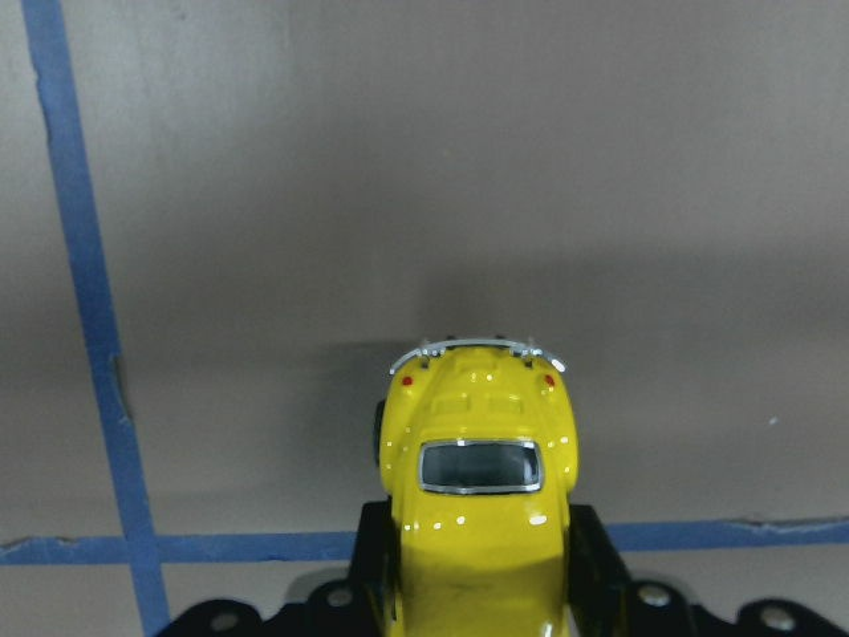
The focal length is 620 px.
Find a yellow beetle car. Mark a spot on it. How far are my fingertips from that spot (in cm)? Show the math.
Where the fingertips would meet: pixel (475, 541), depth ≈ 16.0 cm
Yellow beetle car: pixel (475, 441), depth ≈ 13.0 cm
Ahead = object depth - fingertip depth = 13.0 - 16.0 = -3.0 cm
Right of the fingertips ≈ -0.2 cm
Down from the fingertips ≈ -3.2 cm
Total distance = √(ahead² + right² + down²) = √((-3.0)² + (-0.2)² + (-3.2)²) = 4.4 cm
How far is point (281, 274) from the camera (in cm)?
17.1
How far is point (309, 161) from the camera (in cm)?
16.3
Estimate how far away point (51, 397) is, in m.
0.18
